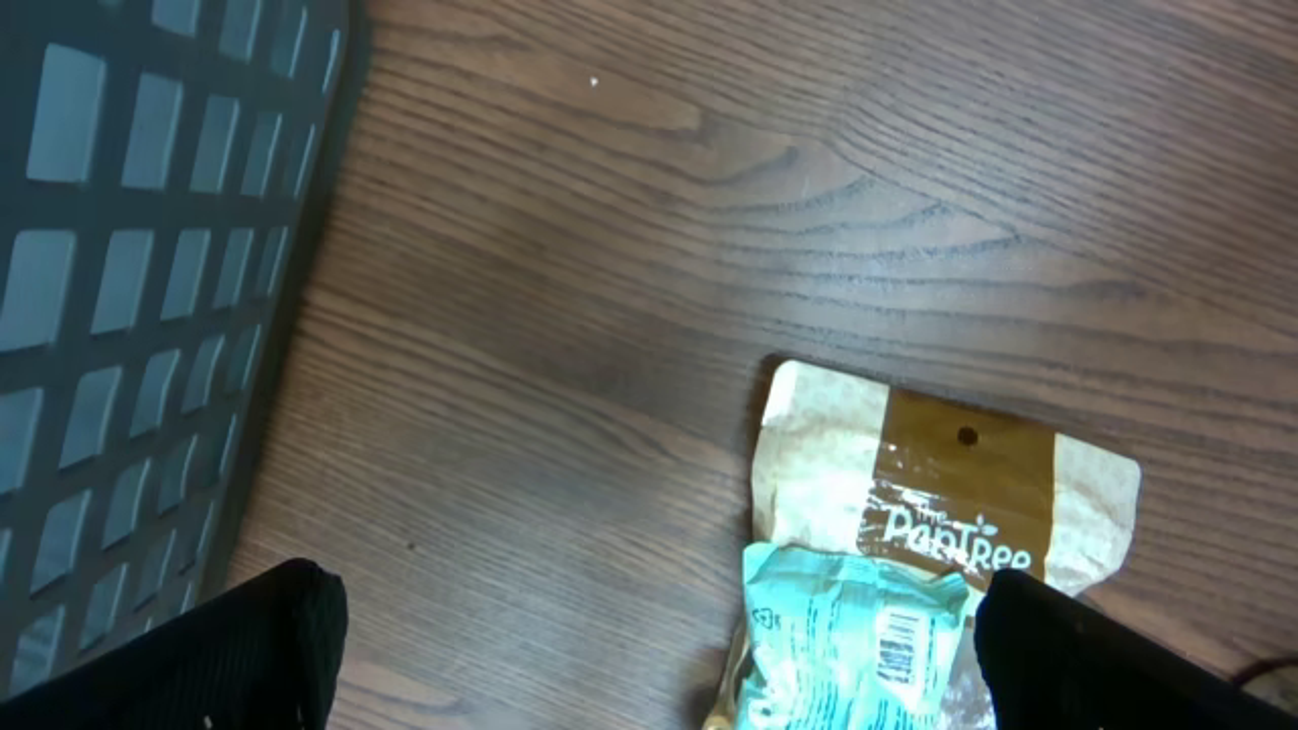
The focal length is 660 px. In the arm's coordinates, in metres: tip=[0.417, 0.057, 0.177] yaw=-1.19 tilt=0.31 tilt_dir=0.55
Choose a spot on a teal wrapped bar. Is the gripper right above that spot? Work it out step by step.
Teal wrapped bar: pixel (862, 639)
Spot straight below the gripper: (672, 382)
Offset right in the image ≈ 0.070 m
Offset up in the image ≈ -0.084 m
Image right, in the arm's axes = (cos(yaw), sin(yaw)) = (cos(-1.19), sin(-1.19)) = (0.372, -0.928)
Image up, in the arm's axes = (-sin(yaw), cos(yaw)) = (0.928, 0.372)
Move = offset right * image right + offset up * image up = 0.070 * (0.372, -0.928) + (-0.084) * (0.928, 0.372) = (-0.052, -0.096) m
Target = tip + move = (0.417, 0.057) + (-0.052, -0.096) = (0.365, -0.039) m
Length of the move = sqrt((-0.052)^2 + (-0.096)^2) = 0.109 m
Lined up (within 0.02 m)? 0.109 >= 0.02, so no
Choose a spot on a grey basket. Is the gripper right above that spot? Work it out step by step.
Grey basket: pixel (140, 284)
Spot straight below the gripper: (672, 382)
Offset right in the image ≈ -0.130 m
Offset up in the image ≈ 0.042 m
Image right, in the arm's axes = (cos(yaw), sin(yaw)) = (cos(-1.19), sin(-1.19)) = (0.372, -0.928)
Image up, in the arm's axes = (-sin(yaw), cos(yaw)) = (0.928, 0.372)
Move = offset right * image right + offset up * image up = -0.130 * (0.372, -0.928) + 0.042 * (0.928, 0.372) = (-0.009, 0.136) m
Target = tip + move = (0.417, 0.057) + (-0.009, 0.136) = (0.408, 0.193) m
Length of the move = sqrt((-0.009)^2 + 0.136^2) = 0.136 m
Lined up (within 0.02 m)? 0.136 >= 0.02, so no
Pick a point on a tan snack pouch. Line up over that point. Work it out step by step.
Tan snack pouch: pixel (954, 477)
Spot straight below the gripper: (672, 382)
Offset right in the image ≈ 0.106 m
Offset up in the image ≈ -0.029 m
Image right, in the arm's axes = (cos(yaw), sin(yaw)) = (cos(-1.19), sin(-1.19)) = (0.372, -0.928)
Image up, in the arm's axes = (-sin(yaw), cos(yaw)) = (0.928, 0.372)
Move = offset right * image right + offset up * image up = 0.106 * (0.372, -0.928) + (-0.029) * (0.928, 0.372) = (0.013, -0.109) m
Target = tip + move = (0.417, 0.057) + (0.013, -0.109) = (0.430, -0.052) m
Length of the move = sqrt(0.013^2 + (-0.109)^2) = 0.110 m
Lined up already (within 0.02 m)? 0.110 >= 0.02, so no
